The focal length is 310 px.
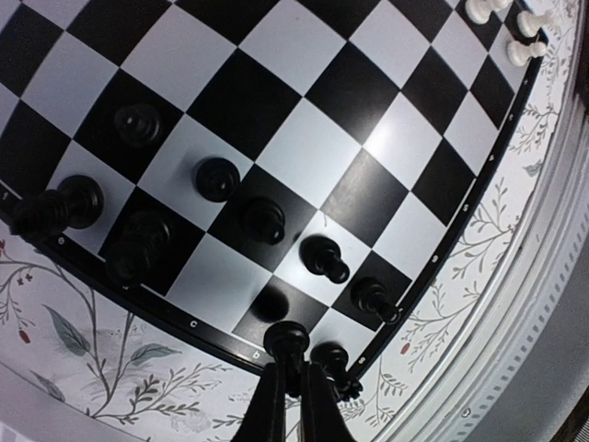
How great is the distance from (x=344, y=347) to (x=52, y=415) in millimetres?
163

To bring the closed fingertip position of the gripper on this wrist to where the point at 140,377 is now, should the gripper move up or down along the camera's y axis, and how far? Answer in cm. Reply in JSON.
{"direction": "down", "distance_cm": 3.1}

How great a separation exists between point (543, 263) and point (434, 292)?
0.420ft

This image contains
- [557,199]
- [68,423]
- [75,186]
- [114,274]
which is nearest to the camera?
[114,274]

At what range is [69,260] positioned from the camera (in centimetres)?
10.1

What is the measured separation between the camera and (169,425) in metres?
0.143

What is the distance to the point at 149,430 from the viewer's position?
0.462 feet

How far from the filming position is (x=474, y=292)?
183mm

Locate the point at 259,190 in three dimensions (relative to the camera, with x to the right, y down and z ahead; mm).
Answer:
(-12, -10, 116)

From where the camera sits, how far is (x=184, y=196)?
109 millimetres

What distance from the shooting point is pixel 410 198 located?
13.5cm

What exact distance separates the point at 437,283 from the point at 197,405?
154 mm

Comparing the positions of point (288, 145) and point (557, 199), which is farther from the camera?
point (557, 199)

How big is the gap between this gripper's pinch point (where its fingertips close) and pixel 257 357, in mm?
41

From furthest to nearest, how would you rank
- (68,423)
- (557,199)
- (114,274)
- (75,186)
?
(557,199), (68,423), (75,186), (114,274)

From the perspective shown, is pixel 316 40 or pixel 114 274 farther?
pixel 316 40

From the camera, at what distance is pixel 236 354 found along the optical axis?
127 mm

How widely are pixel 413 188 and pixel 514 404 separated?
312mm

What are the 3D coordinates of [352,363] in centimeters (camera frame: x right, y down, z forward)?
(3.0, 7.4, 14.5)

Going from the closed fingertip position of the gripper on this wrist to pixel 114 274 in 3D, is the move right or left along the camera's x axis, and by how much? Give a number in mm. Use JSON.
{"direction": "left", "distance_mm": 47}

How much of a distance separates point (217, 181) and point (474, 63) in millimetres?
141

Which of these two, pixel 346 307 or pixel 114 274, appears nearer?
pixel 114 274

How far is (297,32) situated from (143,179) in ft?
0.264

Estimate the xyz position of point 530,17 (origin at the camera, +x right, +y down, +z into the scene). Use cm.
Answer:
(15.1, -12.6, 13.1)

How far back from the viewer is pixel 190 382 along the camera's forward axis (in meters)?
0.142

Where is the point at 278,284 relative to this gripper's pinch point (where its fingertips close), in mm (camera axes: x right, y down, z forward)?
(-6, -24, 32)

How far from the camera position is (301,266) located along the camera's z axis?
0.127m
